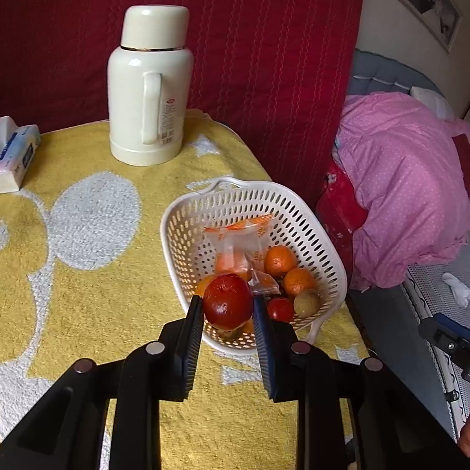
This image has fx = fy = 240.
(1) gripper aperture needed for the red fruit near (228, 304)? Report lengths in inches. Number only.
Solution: 1
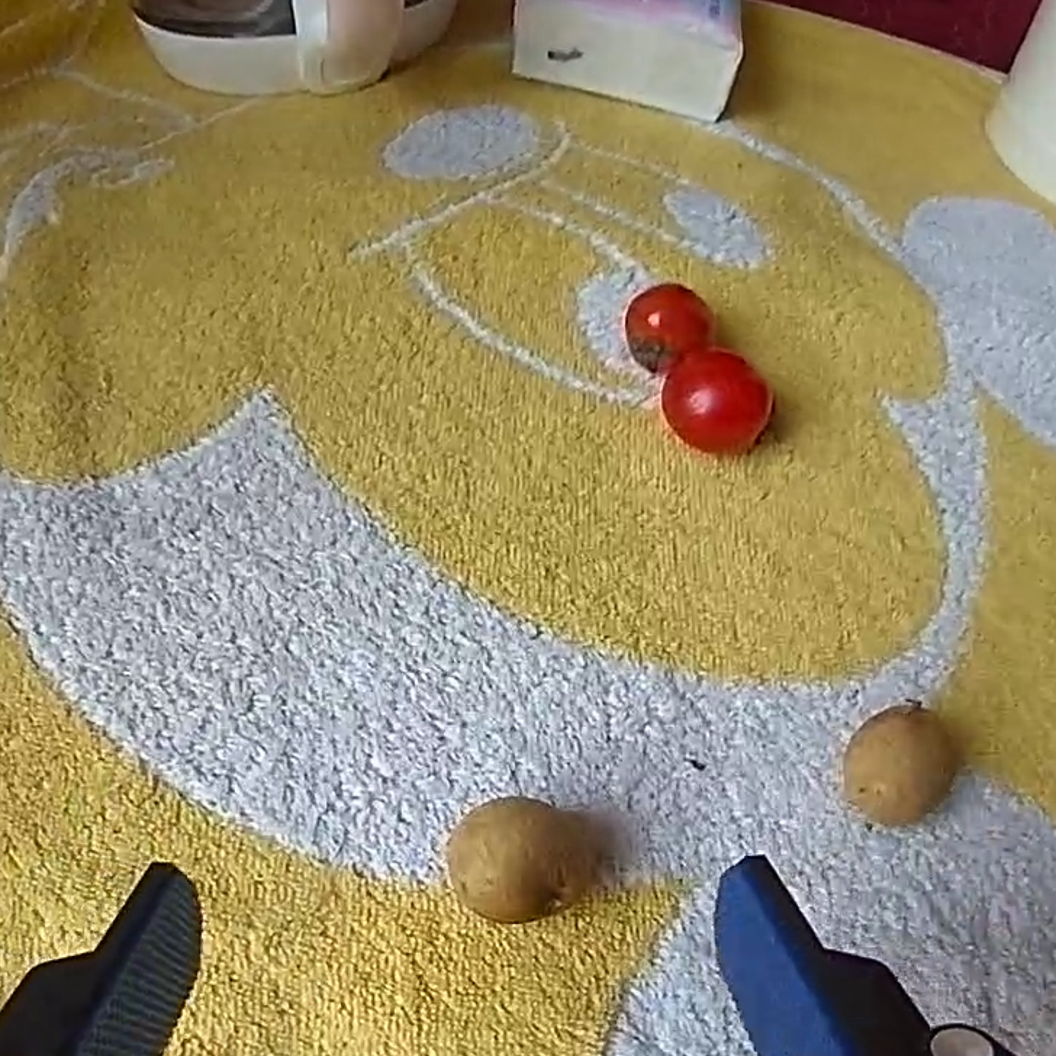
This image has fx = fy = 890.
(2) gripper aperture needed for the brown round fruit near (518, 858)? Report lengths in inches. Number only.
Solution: 1
